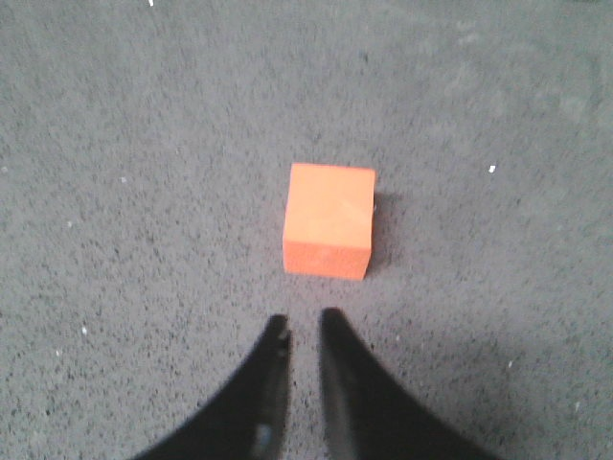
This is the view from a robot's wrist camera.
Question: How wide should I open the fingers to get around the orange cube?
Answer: 56 mm

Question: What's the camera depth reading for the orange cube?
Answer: 320 mm

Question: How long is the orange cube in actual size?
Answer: 80 mm

